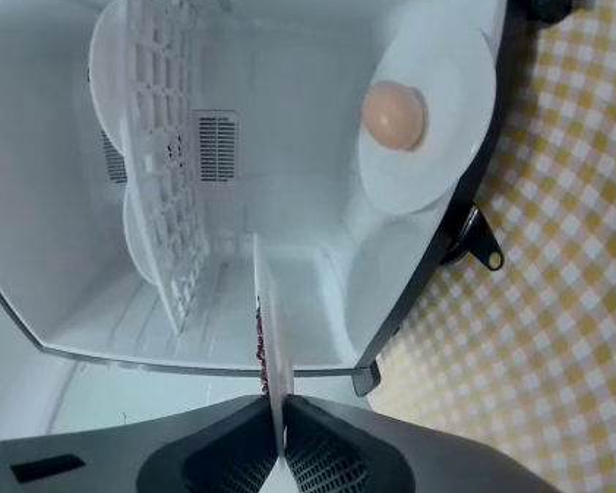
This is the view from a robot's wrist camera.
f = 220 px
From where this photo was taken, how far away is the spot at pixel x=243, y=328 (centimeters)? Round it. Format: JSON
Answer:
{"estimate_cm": 25}
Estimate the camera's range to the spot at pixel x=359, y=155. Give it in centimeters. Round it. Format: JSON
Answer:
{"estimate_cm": 24}
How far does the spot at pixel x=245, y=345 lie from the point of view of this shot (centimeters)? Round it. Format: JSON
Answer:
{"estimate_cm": 23}
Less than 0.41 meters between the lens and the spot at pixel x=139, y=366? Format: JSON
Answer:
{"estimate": true}
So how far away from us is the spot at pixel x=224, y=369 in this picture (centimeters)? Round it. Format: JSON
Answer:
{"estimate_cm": 21}
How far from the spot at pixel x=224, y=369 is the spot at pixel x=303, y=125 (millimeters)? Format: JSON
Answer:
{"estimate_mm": 322}
